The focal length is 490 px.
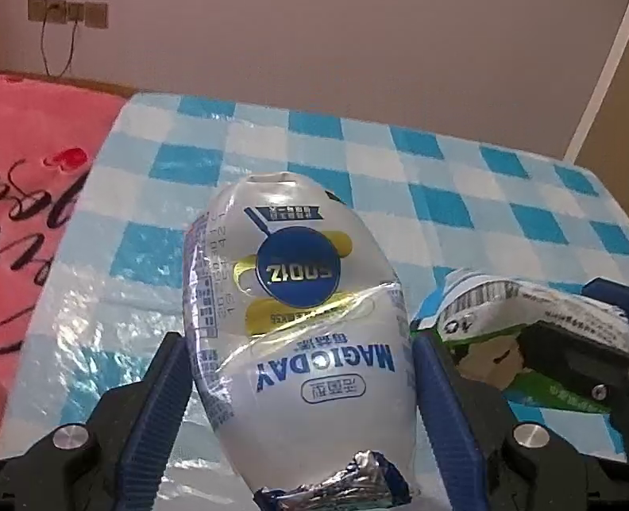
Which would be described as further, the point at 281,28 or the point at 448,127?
the point at 448,127

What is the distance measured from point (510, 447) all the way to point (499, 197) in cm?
43.9

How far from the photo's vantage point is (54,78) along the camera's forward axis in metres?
1.574

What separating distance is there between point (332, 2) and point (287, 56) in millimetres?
234

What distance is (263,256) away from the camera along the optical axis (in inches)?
4.99

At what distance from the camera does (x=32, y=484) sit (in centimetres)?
6.4

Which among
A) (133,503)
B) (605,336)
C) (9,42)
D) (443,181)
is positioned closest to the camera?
(133,503)

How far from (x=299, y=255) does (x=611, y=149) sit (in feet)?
4.429

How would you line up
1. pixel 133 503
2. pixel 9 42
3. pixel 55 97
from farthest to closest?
pixel 9 42 → pixel 55 97 → pixel 133 503

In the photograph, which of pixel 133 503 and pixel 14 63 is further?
pixel 14 63

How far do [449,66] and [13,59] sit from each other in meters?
1.622

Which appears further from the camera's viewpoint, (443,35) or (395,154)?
(443,35)

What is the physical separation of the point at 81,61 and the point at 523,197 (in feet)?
5.306

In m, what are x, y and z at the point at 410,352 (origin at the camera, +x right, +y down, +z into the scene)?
(0.025, 0.025, 0.122)

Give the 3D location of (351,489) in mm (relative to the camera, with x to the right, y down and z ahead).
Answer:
(8, 50, 96)

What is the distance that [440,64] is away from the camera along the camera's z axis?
56.34 inches

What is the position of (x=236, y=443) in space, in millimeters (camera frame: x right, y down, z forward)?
(-17, 43, 103)

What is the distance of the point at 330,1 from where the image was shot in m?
1.331

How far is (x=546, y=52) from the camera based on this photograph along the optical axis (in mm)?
1347

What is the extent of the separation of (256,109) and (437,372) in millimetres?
437

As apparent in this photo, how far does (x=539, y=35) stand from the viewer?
51.68 inches

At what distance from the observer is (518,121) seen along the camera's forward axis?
1531 millimetres

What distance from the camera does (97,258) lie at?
0.977ft
